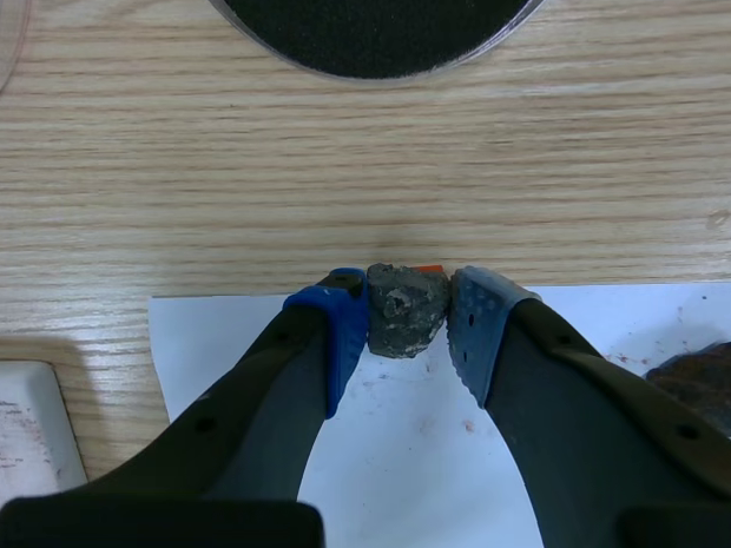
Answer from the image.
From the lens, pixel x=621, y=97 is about 0.107 meters away.
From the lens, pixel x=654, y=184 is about 0.113 meters away.
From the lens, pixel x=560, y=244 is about 0.118 meters away.
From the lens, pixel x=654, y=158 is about 0.111 meters away.
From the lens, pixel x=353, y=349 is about 0.123 meters away.
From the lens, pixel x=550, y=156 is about 0.112 meters away.
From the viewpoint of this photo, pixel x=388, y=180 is 0.115 meters away.
